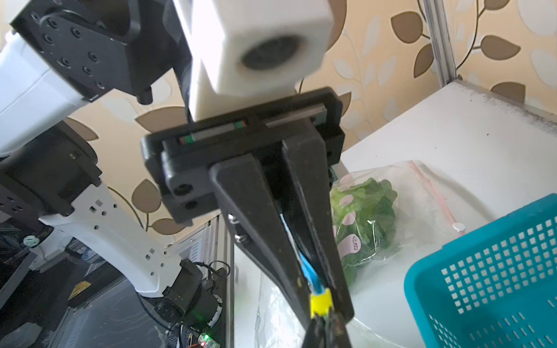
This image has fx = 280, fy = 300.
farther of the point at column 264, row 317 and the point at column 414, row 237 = the point at column 264, row 317
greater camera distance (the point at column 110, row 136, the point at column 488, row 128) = the point at column 110, row 136
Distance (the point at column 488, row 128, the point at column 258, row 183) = 59.0 cm
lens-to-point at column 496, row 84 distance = 57.3 cm
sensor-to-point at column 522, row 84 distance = 50.6 cm
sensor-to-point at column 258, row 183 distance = 13.4 cm
